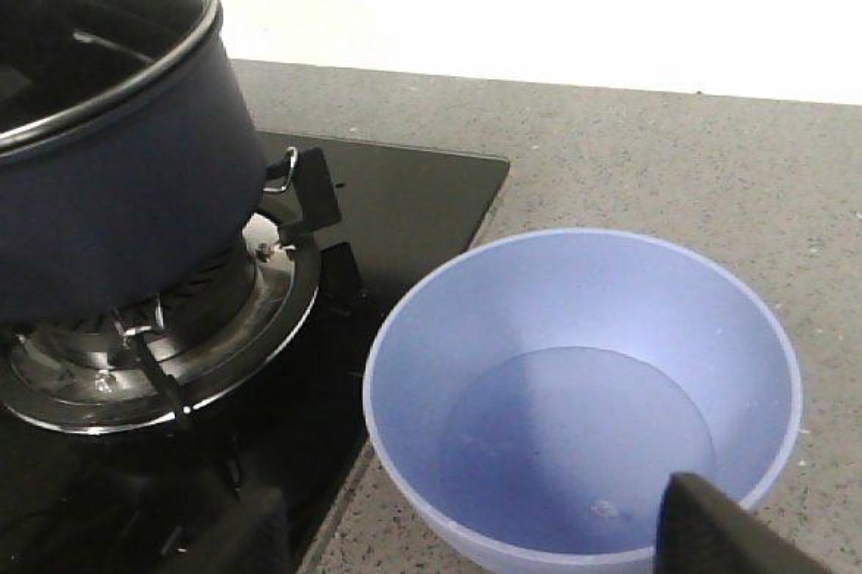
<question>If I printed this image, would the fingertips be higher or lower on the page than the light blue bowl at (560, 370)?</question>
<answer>In the image, the fingertips appear lower than the light blue bowl at (560, 370).</answer>
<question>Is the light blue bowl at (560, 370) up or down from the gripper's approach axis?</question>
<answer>It's down in the gripper's frame.</answer>
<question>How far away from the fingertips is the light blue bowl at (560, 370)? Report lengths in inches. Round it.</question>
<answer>The gap is 8 inches.</answer>
